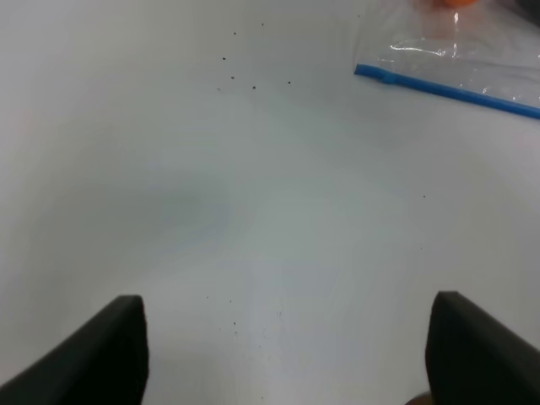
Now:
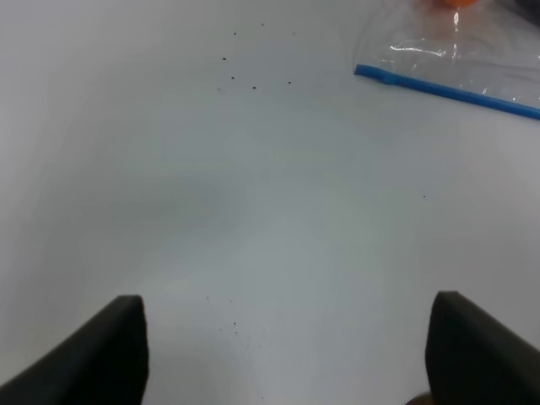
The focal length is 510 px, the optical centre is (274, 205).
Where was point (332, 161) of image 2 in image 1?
[332, 161]
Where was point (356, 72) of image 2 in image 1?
[356, 72]
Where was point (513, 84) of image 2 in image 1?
[513, 84]
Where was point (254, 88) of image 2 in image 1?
[254, 87]
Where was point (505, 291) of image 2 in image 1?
[506, 291]
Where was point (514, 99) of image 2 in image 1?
[514, 98]
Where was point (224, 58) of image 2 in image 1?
[223, 58]
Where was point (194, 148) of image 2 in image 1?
[194, 147]
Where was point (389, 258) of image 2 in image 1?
[389, 258]
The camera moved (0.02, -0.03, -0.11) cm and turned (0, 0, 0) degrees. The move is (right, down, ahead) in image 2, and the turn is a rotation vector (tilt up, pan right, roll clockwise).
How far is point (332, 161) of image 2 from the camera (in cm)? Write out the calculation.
Match in image 1: (332, 161)
Lens distortion: small
With the camera's turn undone = (332, 161) rotated by (0, 0, 0) degrees = (332, 161)
Disparity in x = 332 − 332 = 0 px, too small to triangulate
Depth ≈ 43.9 cm
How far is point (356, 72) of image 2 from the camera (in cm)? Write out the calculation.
Match in image 1: (356, 72)
Lens distortion: small
With the camera's turn undone = (356, 72) rotated by (0, 0, 0) degrees = (356, 72)
Disparity in x = 356 − 356 = 0 px, too small to triangulate
Depth ≈ 50.2 cm
